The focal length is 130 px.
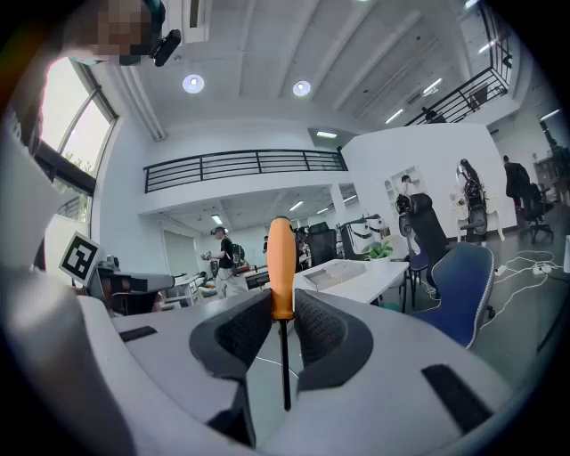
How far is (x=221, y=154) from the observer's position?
10.280ft

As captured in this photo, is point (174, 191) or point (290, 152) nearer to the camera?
point (174, 191)

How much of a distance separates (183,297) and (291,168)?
4.294 meters

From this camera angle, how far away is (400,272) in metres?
0.552

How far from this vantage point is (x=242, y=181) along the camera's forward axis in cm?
311.9

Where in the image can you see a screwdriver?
(281,272)

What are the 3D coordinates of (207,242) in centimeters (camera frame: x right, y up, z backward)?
(-402.3, -90.6, -638.1)

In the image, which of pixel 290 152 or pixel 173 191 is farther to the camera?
pixel 290 152

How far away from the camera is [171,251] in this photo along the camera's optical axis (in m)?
3.861

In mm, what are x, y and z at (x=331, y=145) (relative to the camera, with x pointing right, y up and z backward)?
(2139, 3687, -5500)

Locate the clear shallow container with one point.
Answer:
(337, 274)

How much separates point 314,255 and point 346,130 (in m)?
5.810

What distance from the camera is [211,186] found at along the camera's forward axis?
112.96 inches

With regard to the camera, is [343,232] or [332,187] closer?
[343,232]

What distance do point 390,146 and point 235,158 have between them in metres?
4.152

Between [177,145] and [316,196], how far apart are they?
530.0 centimetres

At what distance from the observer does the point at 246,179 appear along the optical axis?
3.150 meters

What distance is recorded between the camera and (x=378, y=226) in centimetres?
320.4

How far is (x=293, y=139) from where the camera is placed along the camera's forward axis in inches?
162.57
